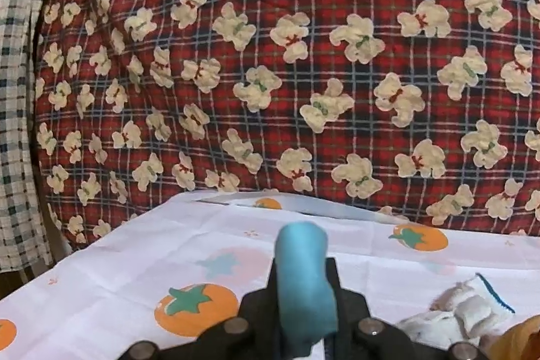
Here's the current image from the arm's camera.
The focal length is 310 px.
### Looking at the picture, what's the actual width of the blue cloth at pixel (302, 279), in millimetres?
Around 15 millimetres, I'd say.

### Which is the far one, the red plaid bear-print blanket at pixel (362, 49) or the white tomato-print table cover at pixel (113, 274)?
The red plaid bear-print blanket is further.

### I want to know how far the white knit glove at pixel (457, 309) is from the camera. Give it in millimetres.
Roughly 219 millimetres.

